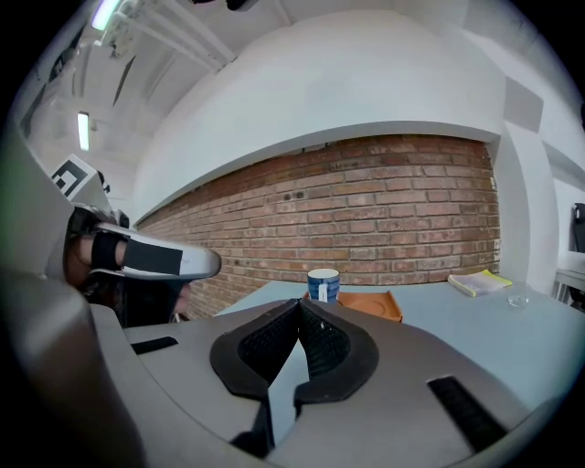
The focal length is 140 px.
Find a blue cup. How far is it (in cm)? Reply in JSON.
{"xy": [324, 280], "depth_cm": 27.9}
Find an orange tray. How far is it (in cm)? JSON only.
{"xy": [380, 304], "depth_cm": 28.6}
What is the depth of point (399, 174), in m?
0.49
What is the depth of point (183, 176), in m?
0.87
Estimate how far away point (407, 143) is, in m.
0.46
